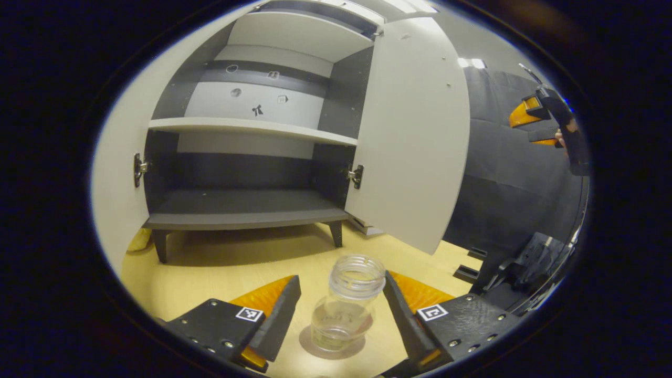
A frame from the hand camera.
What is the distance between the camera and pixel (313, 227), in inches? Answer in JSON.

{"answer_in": 22.5}

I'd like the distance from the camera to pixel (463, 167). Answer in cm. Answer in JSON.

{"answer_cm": 21.0}

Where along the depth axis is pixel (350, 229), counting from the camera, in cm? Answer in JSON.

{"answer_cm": 60.9}

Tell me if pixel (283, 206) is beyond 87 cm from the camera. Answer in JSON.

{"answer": false}

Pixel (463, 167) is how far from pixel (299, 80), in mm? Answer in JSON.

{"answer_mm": 618}

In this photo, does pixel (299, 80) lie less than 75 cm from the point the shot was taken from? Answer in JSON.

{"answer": true}

